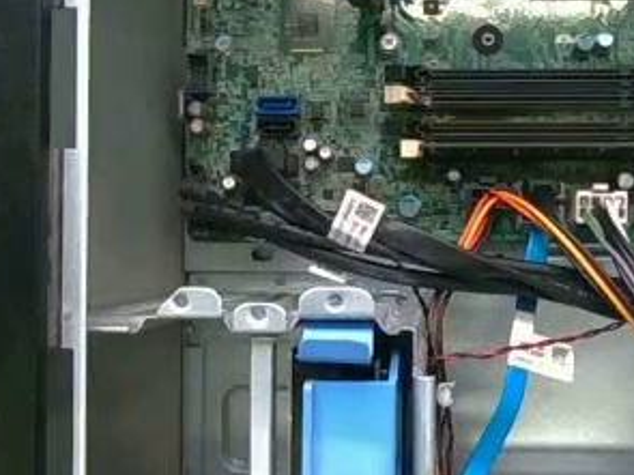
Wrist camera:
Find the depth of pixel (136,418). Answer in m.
0.300 meters
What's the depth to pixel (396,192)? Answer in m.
0.334 meters
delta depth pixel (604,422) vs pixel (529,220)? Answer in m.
0.050 meters
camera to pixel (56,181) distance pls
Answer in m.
0.194 meters
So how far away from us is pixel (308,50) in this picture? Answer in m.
0.339 meters
